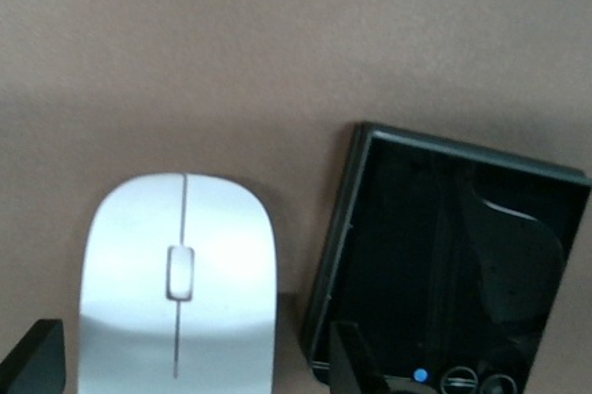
shift to point the gripper at the mouse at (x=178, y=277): 4 millimeters left, 31 millimeters up
